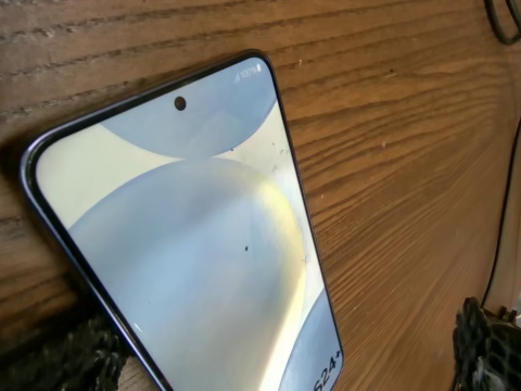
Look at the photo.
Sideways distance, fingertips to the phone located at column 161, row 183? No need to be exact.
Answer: left by 3 cm
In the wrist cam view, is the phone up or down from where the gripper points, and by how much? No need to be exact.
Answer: up by 3 cm
